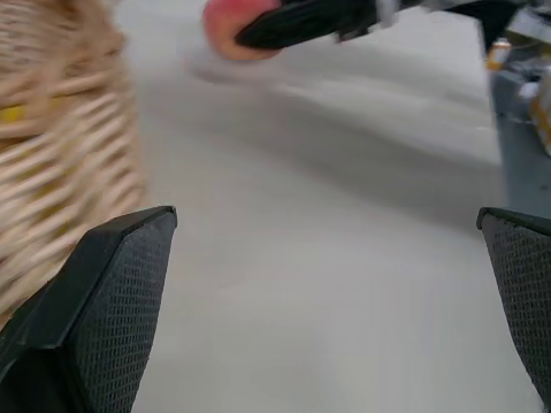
[request] What distance is the spot at x=290, y=111 from the camera at? (in mm)
[reply] 338 millimeters
[request] From the camera, how far is the basket wall located at x=10, y=144? (in mm)
[reply] 123 millimeters
[request] Guess how far the peach located at x=242, y=18 is from the lens. (in mm)
[reply] 322 millimeters
[request] Report the depth value at the spot at x=56, y=379. (in mm)
[reply] 60 millimeters
[request] Estimate how far from the lens the spot at x=66, y=129 is. (in mm)
[reply] 137 millimeters
[request] What's the distance from my viewpoint to the spot at x=101, y=113? (in mm)
[reply] 154 millimeters
